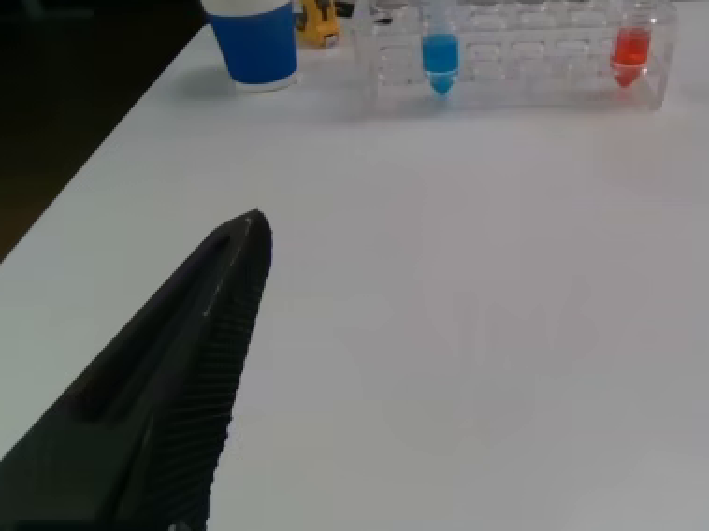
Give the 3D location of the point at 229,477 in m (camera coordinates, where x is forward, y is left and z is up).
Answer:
(0.253, 0.049, -0.085)

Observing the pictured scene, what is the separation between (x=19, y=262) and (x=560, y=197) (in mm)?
328

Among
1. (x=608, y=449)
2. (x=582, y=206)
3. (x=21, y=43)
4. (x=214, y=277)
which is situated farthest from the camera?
(x=21, y=43)

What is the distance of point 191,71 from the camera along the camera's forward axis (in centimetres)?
58.1

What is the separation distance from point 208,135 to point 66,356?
219 millimetres

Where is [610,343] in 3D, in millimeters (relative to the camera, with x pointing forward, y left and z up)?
(274, -122, -37)

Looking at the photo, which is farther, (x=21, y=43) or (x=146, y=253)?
(x=21, y=43)

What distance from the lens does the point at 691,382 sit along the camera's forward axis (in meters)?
0.251

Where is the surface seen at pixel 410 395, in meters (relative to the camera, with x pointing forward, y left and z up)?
(0.270, -0.026, -0.058)

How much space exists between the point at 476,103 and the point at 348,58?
0.511 ft

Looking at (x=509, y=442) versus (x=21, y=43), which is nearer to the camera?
(x=509, y=442)

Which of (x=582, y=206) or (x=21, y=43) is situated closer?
(x=582, y=206)

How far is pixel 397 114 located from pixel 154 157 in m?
0.183

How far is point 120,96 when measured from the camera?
94.62 inches

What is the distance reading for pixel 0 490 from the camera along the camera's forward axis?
0.069 m

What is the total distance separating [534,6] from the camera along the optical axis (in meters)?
0.452

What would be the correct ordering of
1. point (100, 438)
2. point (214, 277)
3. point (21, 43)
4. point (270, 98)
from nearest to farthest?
point (100, 438) < point (214, 277) < point (270, 98) < point (21, 43)

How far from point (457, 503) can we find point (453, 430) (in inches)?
1.28

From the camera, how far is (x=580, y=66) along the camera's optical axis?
1.427ft

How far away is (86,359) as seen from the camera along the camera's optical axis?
0.317m

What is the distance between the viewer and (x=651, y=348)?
10.53 inches

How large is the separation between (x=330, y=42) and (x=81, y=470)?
22.90 inches

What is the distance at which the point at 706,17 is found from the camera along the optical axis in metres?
0.552
